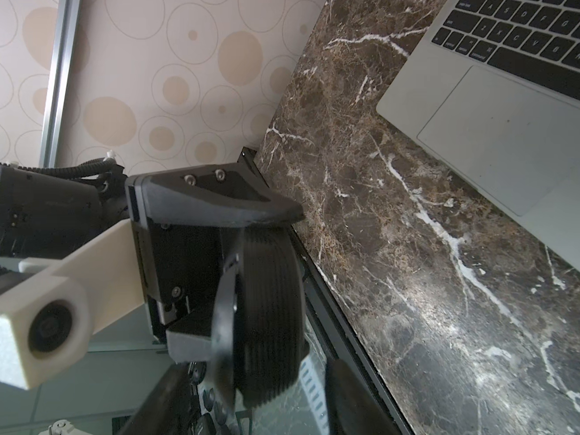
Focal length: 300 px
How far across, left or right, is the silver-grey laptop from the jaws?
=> Right by 24.4 cm
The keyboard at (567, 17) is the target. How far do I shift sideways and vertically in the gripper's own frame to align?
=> Right by 26.2 cm, up by 11.2 cm
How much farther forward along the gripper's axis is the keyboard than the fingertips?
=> Around 23.1 cm
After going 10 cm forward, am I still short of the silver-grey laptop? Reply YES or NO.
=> YES
